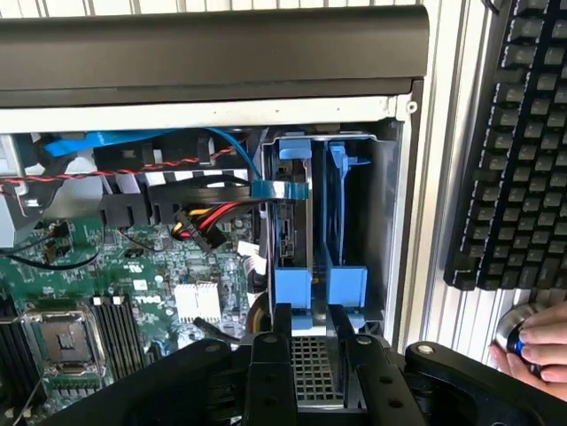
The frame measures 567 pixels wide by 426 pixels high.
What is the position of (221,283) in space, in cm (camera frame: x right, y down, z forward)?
(-6.5, 7.0, 36.6)

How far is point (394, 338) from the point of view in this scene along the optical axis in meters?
0.206

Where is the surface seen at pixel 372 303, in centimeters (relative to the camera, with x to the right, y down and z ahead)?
(5.7, 5.5, 22.3)

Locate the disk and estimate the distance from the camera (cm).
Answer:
(293, 287), 20.8 cm

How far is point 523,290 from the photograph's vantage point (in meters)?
0.395

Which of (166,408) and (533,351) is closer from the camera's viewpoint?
(166,408)

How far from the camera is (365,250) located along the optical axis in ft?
0.830

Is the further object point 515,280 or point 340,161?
point 515,280

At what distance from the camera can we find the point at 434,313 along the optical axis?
1.328 ft

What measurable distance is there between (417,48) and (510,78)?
199 millimetres

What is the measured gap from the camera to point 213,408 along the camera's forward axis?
9.7cm

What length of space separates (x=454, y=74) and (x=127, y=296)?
394 mm

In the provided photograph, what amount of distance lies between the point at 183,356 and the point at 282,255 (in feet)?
0.370

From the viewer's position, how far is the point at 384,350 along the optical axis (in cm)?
10.4

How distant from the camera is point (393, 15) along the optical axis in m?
0.151

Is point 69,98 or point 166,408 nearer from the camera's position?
point 166,408

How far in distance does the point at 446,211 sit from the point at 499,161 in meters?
0.074

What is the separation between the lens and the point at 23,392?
1.351 feet
